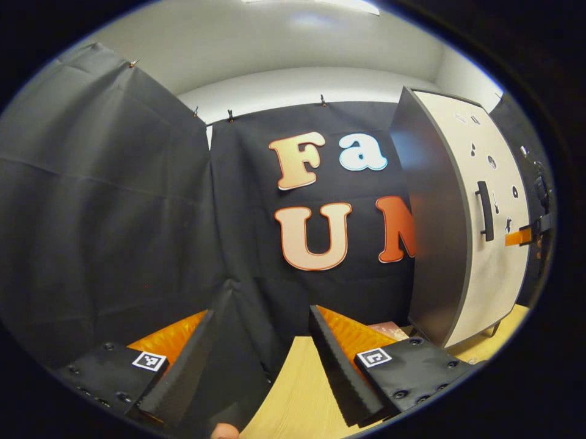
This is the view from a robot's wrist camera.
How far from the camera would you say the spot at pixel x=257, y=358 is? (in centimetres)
82.7 cm
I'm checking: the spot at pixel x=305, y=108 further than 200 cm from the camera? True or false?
false
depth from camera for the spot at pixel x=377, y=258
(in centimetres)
79.9 cm
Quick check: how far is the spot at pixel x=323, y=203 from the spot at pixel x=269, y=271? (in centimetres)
45.2 cm
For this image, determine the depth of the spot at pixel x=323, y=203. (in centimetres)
88.5 cm
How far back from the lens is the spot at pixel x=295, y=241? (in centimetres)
89.6 cm
